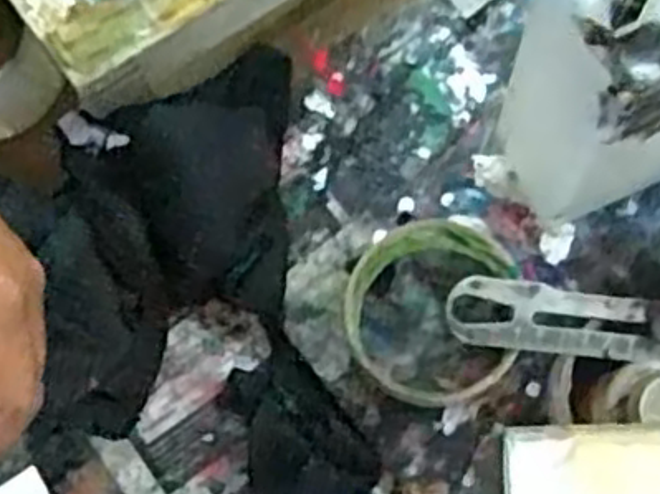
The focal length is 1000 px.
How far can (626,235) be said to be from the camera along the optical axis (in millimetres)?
494

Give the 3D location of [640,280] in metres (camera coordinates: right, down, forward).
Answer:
(0.152, 0.016, 0.481)

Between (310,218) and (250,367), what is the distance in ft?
0.274

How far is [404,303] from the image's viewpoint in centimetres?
49.3

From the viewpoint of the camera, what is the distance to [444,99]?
53.5cm

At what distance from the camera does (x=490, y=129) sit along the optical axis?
514 millimetres

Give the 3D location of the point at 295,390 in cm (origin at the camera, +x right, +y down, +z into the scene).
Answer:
(-1.7, 7.2, 49.9)

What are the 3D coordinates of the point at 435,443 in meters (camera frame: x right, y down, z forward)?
(0.052, 0.096, 0.481)

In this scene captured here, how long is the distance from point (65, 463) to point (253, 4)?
0.247m

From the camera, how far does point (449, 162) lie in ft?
1.698

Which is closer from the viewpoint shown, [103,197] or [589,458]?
[589,458]

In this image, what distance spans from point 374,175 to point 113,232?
0.137m

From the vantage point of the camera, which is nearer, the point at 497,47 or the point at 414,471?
the point at 414,471

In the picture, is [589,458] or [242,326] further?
[242,326]

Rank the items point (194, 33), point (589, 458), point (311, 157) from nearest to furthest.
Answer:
point (589, 458)
point (194, 33)
point (311, 157)

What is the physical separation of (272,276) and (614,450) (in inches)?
8.97

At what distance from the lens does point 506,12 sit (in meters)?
0.537

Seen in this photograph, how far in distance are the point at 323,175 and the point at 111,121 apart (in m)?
0.115

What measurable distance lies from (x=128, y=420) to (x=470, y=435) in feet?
0.560

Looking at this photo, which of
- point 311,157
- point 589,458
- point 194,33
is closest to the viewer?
point 589,458

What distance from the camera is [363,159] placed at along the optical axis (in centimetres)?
52.7

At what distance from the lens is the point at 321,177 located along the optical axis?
0.529 m

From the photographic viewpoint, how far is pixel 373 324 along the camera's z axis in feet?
1.627
